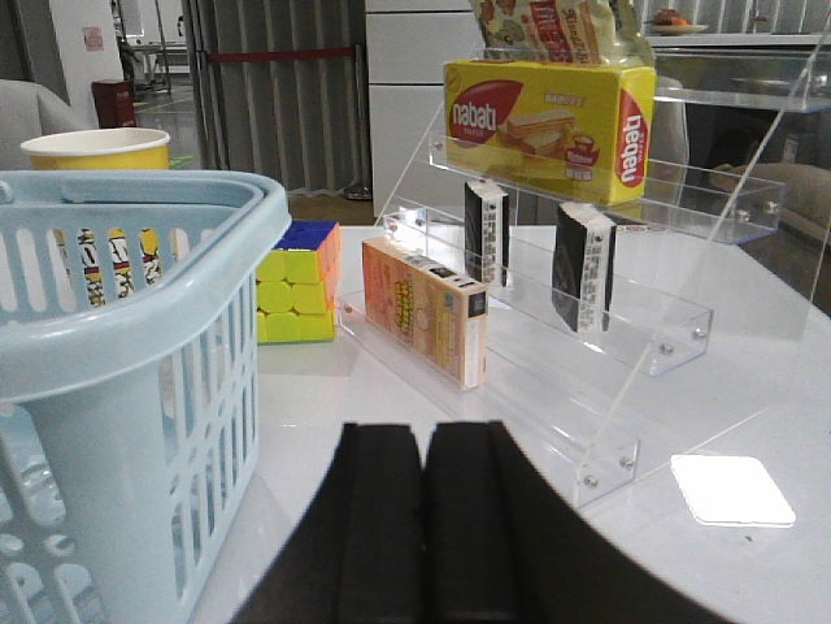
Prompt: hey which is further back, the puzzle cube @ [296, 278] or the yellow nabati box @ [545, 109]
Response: The puzzle cube lies farther out.

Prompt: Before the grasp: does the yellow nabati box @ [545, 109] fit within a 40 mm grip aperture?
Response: No.

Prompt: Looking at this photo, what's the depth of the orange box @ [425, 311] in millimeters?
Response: It's roughly 512 mm from the lens.

